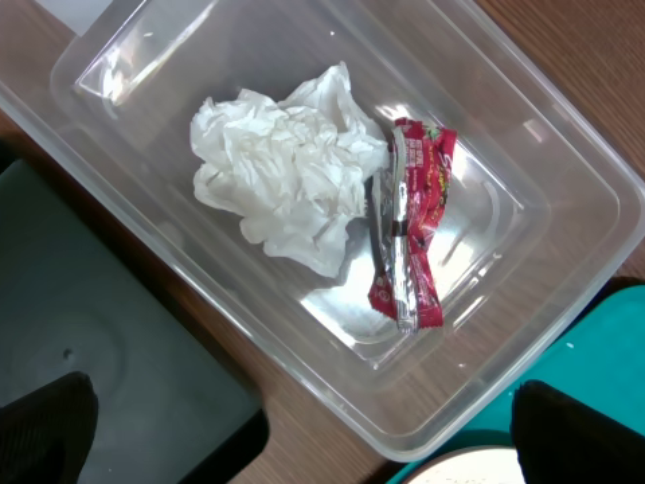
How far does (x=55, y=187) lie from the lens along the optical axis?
0.301 m

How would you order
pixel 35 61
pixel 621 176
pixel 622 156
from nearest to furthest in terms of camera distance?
pixel 621 176
pixel 35 61
pixel 622 156

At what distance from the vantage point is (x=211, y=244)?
1.012 feet

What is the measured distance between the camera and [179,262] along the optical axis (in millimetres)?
212

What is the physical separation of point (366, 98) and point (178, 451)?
0.955 ft

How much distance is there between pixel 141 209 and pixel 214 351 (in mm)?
114

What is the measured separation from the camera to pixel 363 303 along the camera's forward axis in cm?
31.7

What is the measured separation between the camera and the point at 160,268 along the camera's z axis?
0.312m

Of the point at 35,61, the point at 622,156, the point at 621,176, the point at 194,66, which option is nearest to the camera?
the point at 621,176

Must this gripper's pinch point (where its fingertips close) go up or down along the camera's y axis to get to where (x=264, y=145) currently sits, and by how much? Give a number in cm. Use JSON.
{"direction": "up", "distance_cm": 9.1}

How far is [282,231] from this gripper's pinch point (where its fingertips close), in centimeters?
17.8

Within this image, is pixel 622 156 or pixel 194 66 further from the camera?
pixel 622 156

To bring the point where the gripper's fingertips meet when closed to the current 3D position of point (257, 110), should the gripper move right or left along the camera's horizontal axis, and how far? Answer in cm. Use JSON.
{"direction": "left", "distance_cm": 3.5}

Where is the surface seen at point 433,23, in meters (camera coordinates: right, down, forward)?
(0.062, -0.123, 0.247)

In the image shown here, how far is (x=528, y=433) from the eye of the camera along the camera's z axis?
0.299 ft

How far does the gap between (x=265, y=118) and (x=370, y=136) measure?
65mm

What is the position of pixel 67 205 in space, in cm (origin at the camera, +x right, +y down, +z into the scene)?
(-17.8, -2.6, 29.8)

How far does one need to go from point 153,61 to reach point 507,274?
0.288m

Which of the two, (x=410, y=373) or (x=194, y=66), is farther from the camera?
(x=410, y=373)

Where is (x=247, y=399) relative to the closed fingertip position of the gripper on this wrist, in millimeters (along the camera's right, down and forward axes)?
(-51, 83, 224)

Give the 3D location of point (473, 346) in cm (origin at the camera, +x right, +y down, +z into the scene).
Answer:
(11.1, 7.6, 32.3)

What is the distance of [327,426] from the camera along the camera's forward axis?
32.5 cm

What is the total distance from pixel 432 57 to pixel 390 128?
0.052 meters

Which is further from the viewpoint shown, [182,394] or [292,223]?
[182,394]

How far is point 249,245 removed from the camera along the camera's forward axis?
0.309 metres

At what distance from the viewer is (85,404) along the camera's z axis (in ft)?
0.293

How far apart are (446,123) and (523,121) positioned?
0.068 meters
